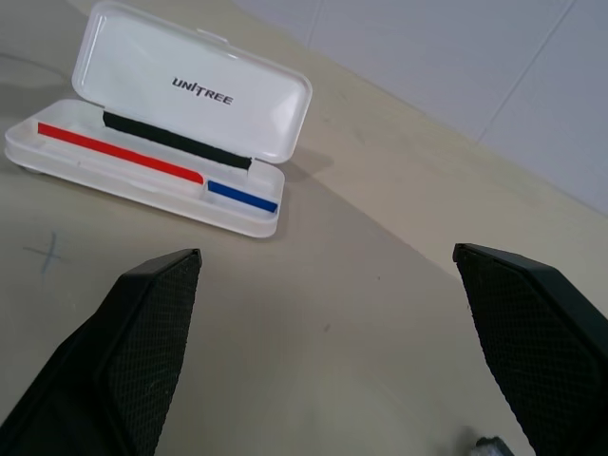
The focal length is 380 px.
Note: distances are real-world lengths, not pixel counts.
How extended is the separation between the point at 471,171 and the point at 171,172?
0.433m

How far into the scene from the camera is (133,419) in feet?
0.203

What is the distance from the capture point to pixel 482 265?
88 mm

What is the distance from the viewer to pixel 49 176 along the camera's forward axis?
0.861 ft

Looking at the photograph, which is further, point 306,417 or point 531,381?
point 306,417

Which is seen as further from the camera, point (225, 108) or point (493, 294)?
point (225, 108)

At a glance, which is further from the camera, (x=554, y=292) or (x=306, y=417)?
(x=306, y=417)

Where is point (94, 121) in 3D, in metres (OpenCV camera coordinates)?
(-0.164, -0.086, 0.299)

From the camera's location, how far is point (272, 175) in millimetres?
339

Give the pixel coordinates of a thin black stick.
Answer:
[177,142]

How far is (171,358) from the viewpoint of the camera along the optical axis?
0.078 metres

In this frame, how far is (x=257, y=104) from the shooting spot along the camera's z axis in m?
0.320

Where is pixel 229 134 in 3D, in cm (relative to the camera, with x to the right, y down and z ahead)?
(-5.9, -7.9, 31.9)

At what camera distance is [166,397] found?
0.249 ft

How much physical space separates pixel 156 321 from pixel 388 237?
11.53 inches

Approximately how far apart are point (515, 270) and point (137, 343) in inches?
2.90

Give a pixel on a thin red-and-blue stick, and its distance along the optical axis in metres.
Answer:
(157, 165), 0.284 metres

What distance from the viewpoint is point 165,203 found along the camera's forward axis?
0.263 meters

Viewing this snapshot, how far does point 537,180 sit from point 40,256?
0.666 metres
